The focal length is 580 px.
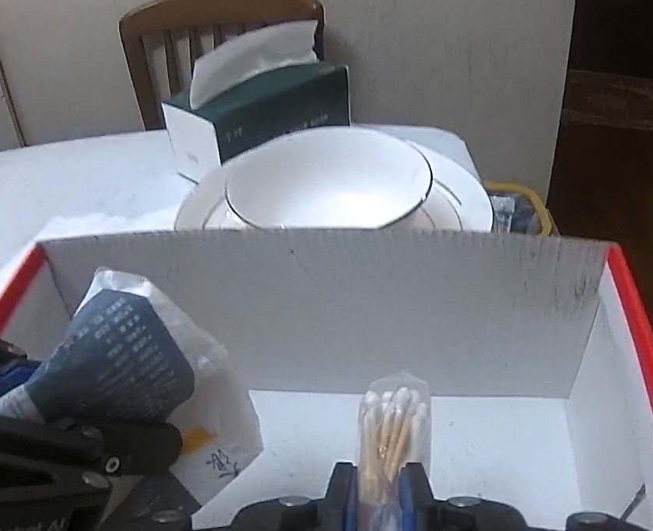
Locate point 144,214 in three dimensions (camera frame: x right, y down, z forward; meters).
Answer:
(-0.156, -0.046, 0.481)

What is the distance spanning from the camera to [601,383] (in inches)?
9.23

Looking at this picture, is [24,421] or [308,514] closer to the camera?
[308,514]

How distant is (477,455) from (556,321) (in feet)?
0.257

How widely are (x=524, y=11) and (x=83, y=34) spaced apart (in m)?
0.936

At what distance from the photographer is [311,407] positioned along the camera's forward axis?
307 mm

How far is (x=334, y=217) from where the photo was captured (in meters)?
0.345

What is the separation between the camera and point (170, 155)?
0.558 m

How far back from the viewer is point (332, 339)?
28.8cm

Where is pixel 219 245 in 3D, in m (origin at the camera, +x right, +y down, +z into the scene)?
(-0.048, -0.010, 0.260)

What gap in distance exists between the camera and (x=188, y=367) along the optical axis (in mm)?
181

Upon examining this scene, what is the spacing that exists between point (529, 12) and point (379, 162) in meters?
0.927

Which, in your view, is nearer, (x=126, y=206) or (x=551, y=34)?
(x=126, y=206)

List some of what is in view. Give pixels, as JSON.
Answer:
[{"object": "clear cotton swab bag", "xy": [390, 431]}]

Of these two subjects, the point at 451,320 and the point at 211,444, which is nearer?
the point at 211,444

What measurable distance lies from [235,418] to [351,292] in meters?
0.091

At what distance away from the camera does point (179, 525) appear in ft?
0.270

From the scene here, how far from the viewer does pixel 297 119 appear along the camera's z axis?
49.1 cm
